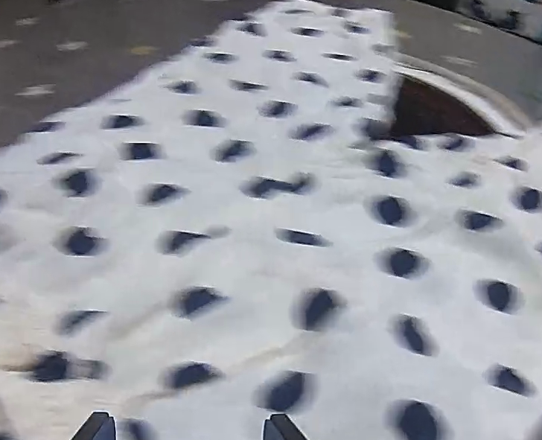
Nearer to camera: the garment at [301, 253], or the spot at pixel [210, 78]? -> the garment at [301, 253]
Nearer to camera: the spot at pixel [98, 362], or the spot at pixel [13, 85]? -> the spot at pixel [98, 362]
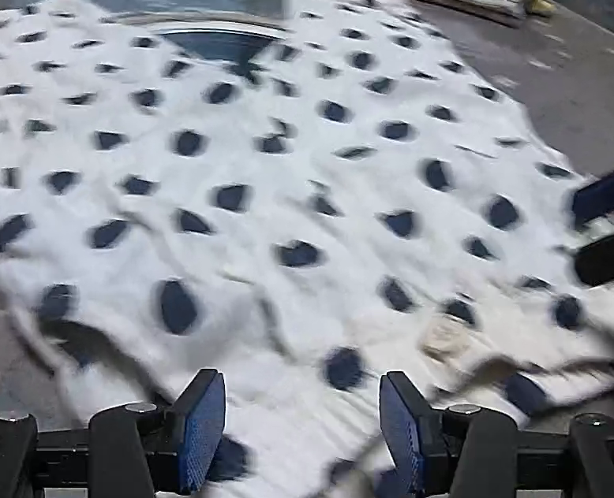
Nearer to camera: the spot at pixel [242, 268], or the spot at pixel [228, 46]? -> the spot at pixel [242, 268]
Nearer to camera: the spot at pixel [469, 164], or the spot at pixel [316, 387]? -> the spot at pixel [316, 387]
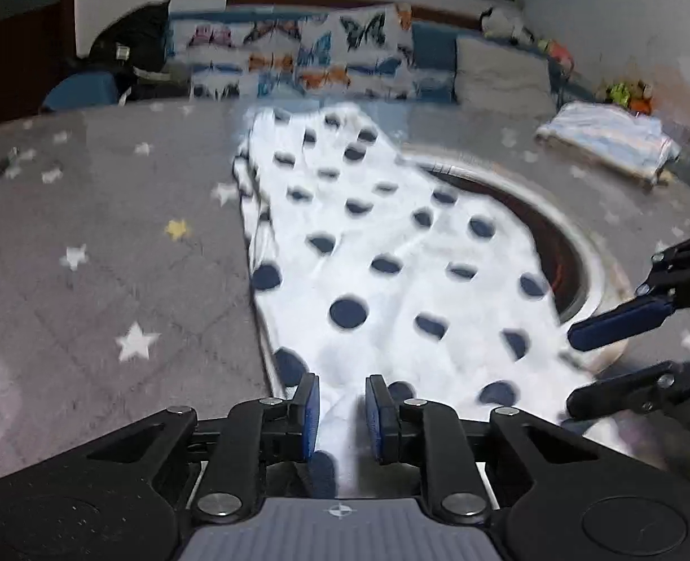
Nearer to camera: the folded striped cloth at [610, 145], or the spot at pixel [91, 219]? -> the spot at pixel [91, 219]
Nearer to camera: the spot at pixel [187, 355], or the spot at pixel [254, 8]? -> the spot at pixel [187, 355]
